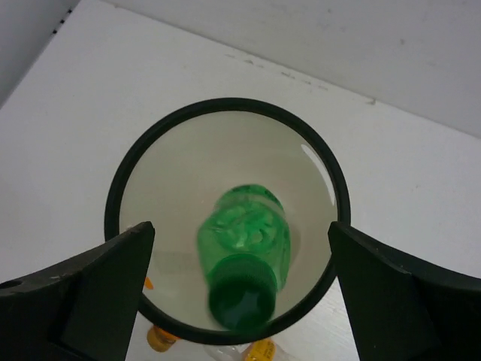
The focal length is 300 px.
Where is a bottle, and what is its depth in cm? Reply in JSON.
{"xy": [161, 340], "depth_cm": 40.6}
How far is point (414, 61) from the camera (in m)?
0.39
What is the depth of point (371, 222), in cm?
45.0
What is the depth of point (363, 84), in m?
0.48
